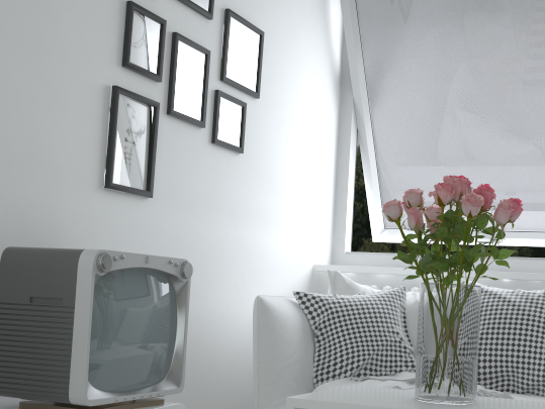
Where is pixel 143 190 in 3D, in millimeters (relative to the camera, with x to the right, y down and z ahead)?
(-400, -43, 2851)

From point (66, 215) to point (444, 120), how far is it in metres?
2.22

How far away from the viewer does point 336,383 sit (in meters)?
3.07

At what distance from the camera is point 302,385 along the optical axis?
3155 mm

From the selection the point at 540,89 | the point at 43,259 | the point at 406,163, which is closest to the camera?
the point at 43,259

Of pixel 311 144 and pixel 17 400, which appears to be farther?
pixel 311 144

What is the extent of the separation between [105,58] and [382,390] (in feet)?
4.13

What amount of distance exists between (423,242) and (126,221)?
0.99m

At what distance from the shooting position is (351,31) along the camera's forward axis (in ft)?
13.8

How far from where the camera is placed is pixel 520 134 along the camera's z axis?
4.10m

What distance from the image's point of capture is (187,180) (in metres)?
3.11

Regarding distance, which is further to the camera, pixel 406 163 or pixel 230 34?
pixel 406 163

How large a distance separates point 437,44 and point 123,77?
1.81m

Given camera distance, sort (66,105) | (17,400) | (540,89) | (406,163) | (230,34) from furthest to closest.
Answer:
1. (406,163)
2. (540,89)
3. (230,34)
4. (66,105)
5. (17,400)

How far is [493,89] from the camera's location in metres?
4.06

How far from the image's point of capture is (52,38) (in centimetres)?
250

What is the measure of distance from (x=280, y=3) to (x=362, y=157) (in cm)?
100

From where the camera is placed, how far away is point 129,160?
2.80m

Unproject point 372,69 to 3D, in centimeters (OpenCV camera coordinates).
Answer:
(48, -64, 427)

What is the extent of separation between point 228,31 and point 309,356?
4.00ft

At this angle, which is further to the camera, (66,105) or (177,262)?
(66,105)

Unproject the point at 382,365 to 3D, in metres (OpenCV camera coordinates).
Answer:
(0.41, 0.59, 3.27)

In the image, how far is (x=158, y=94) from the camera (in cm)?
295
